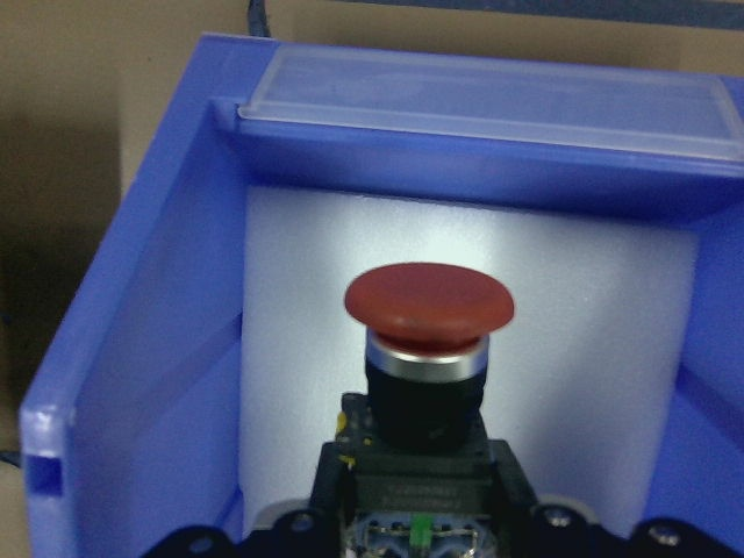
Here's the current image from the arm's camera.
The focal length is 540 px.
- How wide is the red button at column 427, row 308 where the fingers would close on it, in meters? Digits only.
= 0.042
